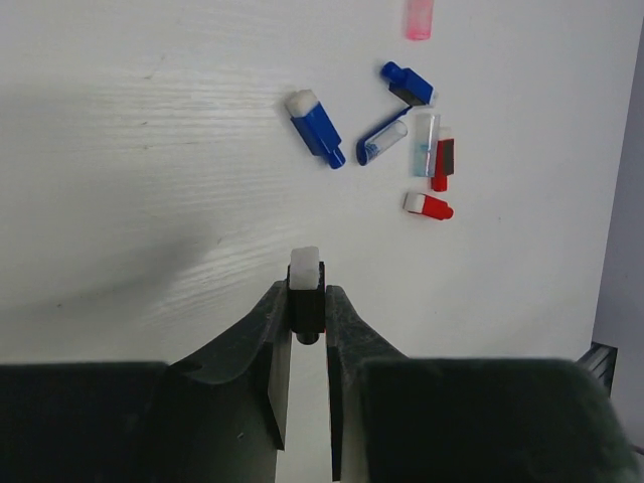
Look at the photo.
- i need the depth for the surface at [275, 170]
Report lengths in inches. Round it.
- The range from the camera to the surface at [275, 170] is 7 in.
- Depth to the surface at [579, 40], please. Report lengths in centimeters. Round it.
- The depth of the surface at [579, 40] is 36 cm.
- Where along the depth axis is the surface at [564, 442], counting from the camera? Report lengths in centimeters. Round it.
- The range from the camera to the surface at [564, 442] is 3 cm.
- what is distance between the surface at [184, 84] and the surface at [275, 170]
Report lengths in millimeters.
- The distance of the surface at [184, 84] from the surface at [275, 170] is about 54 mm.
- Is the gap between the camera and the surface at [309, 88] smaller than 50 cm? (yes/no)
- Yes
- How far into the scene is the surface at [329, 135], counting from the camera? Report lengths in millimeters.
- The surface at [329, 135] sits 189 mm from the camera.
